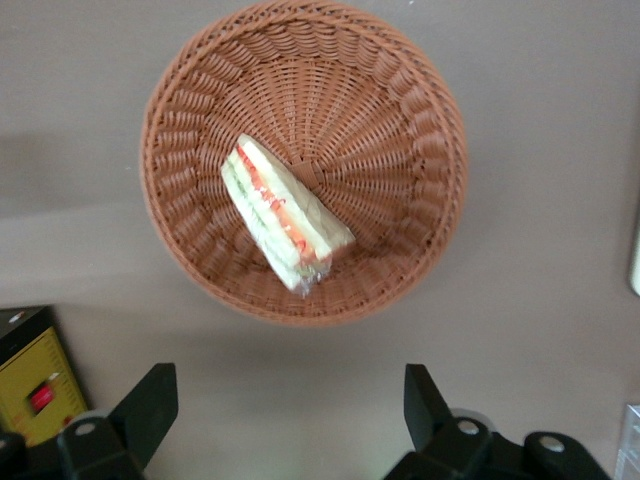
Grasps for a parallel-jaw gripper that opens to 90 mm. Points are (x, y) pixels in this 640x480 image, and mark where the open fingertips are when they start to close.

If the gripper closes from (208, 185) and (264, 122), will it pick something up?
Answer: No

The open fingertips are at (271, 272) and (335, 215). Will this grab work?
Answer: Yes

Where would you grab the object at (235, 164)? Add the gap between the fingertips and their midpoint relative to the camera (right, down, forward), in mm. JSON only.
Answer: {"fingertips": [[257, 265], [324, 200]], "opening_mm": 81, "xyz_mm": [-27, -9, 321]}

